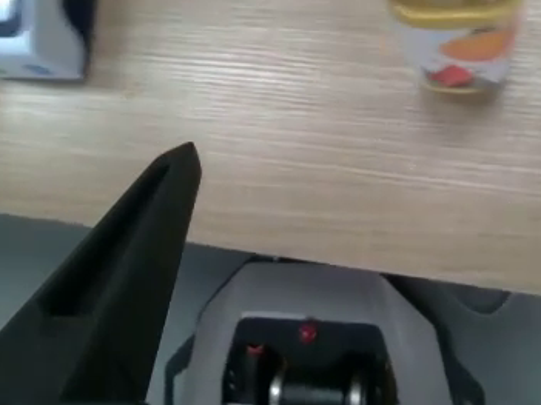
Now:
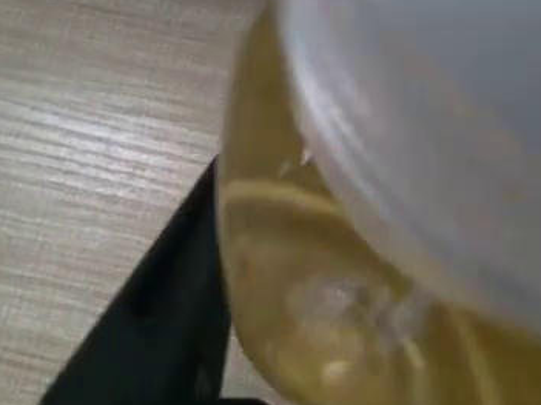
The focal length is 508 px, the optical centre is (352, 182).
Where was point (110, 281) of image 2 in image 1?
[273, 54]
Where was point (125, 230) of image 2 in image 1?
[276, 28]
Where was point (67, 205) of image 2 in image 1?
[245, 21]
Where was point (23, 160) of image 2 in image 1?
[220, 2]
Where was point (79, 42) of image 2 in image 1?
out of view
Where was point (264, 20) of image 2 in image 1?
out of view
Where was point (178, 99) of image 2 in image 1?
out of view
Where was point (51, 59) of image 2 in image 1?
out of view
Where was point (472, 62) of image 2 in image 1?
out of view
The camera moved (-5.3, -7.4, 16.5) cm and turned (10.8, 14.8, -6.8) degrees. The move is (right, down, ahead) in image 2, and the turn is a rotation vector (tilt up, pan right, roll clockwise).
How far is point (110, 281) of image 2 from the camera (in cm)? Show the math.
Same point in image 1: (273, 54)
Lens distortion: small
With the camera's turn undone = (273, 54) rotated by (-10.8, -14.8, 6.8) degrees = (146, 130)
Parallax in y = 130 - 281 = -151 px
Pixels from centre = 130 - 182 = -52 px
Depth = (focal length * move down - pixels from centre * move ahead) / parallax = (508 * (-7.4) - (-52) * 16.5) / (-151) = (-3759.2 - (-858)) / (-151) = -2901.2 / (-151) = 19.2 cm
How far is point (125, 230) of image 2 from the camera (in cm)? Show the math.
Same point in image 1: (276, 28)
Lens distortion: small
With the camera's turn undone = (276, 28) rotated by (-10.8, -14.8, 6.8) degrees = (154, 105)
Parallax in y = 105 - 230 = -125 px
Pixels from centre = 105 - 182 = -77 px
Depth = (focal length * move down - pixels from centre * move ahead) / parallax = (508 * (-7.4) - (-77) * 16.5) / (-125) = (-3759.2 - (-1270.5)) / (-125) = -2488.7 / (-125) = 19.9 cm
